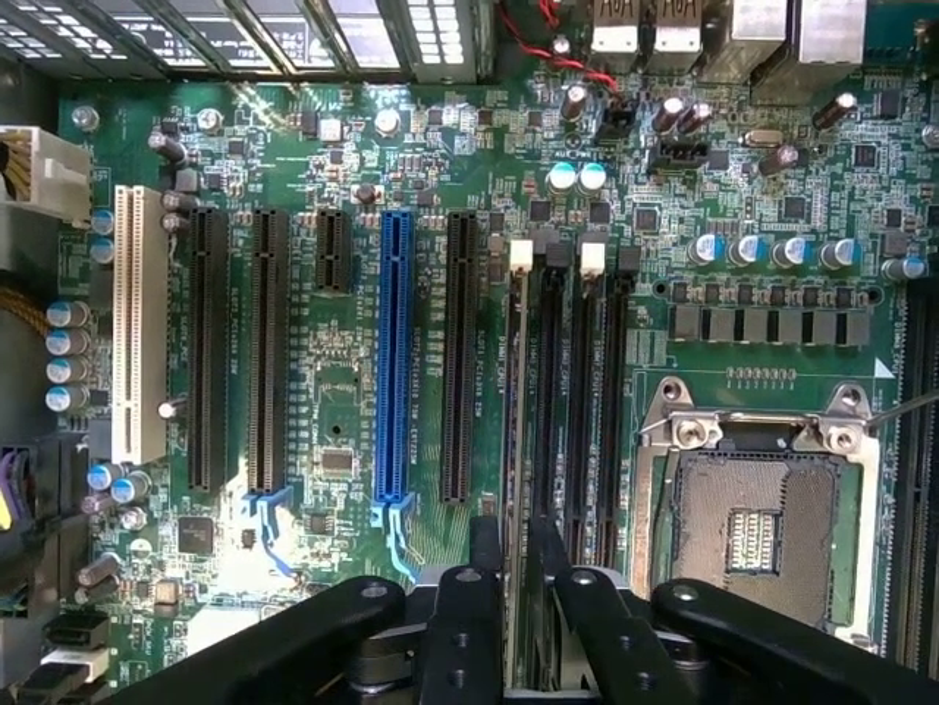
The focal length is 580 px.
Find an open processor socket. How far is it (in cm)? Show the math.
Pixel: (756, 514)
Edges: (633, 503), (878, 515)
Size in pixels = √((878 - 633)² + (515 - 503)²) = 245 px
True size ≈ 7.8 cm
Depth = focal length × true size / size in pixels = 580 × 7.8 / 245 = 18.5 cm
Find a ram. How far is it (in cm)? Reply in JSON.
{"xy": [515, 441], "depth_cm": 18.4}
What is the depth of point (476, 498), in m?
0.19
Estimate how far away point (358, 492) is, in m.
0.19
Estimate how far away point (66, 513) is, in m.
0.18
